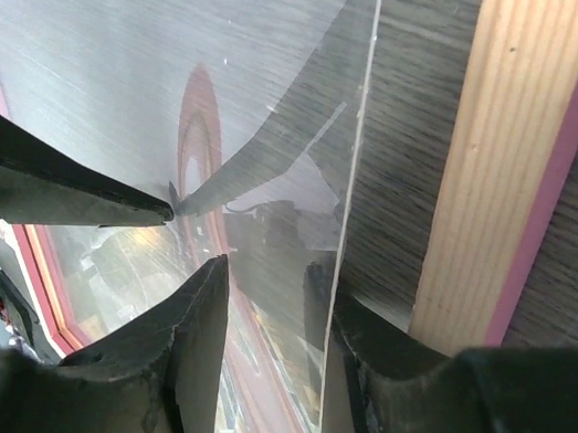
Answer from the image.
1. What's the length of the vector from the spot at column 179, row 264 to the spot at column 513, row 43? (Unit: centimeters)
Taking depth into account, the spot at column 179, row 264 and the spot at column 513, row 43 are 16.9 cm apart.
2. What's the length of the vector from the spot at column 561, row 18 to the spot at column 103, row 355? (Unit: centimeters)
Taking depth into account, the spot at column 561, row 18 and the spot at column 103, row 355 are 8.9 cm apart.
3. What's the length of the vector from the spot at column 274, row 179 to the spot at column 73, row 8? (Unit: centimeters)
Taking depth into account, the spot at column 274, row 179 and the spot at column 73, row 8 are 11.9 cm apart.
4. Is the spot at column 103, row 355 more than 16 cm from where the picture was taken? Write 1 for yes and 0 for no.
0
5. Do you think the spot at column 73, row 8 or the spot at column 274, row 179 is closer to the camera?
For the spot at column 73, row 8 versus the spot at column 274, row 179, closer to the camera is the spot at column 274, row 179.
